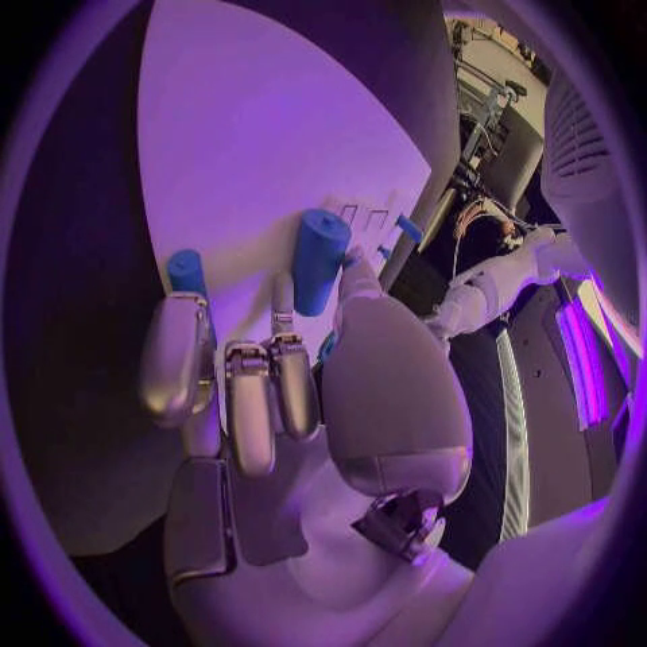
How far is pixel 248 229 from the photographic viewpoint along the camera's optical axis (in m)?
0.086

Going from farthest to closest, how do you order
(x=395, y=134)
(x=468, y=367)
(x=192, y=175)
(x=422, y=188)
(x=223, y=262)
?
1. (x=468, y=367)
2. (x=422, y=188)
3. (x=395, y=134)
4. (x=223, y=262)
5. (x=192, y=175)

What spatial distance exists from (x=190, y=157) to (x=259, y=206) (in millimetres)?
41

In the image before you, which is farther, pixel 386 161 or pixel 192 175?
pixel 386 161

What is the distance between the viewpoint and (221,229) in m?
0.074

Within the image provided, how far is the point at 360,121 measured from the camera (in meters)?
0.090

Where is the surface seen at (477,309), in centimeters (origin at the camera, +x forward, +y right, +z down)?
(30.4, 34.0, -2.3)

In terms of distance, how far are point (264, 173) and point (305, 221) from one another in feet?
0.111

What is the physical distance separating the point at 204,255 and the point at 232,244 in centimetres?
1.6

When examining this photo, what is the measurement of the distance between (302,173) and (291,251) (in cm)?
4.5

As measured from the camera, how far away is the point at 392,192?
0.186 metres

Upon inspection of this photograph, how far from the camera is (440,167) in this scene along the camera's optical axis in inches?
11.65

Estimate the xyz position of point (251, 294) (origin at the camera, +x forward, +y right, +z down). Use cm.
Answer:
(11.8, -4.6, -1.5)

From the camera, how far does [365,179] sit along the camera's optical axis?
5.32 inches

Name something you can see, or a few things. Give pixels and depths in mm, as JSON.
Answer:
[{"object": "blue cylinder", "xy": [322, 258], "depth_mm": 107}]

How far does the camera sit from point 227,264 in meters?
0.088

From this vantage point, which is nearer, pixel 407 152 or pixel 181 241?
pixel 181 241

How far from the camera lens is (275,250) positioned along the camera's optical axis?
0.111m
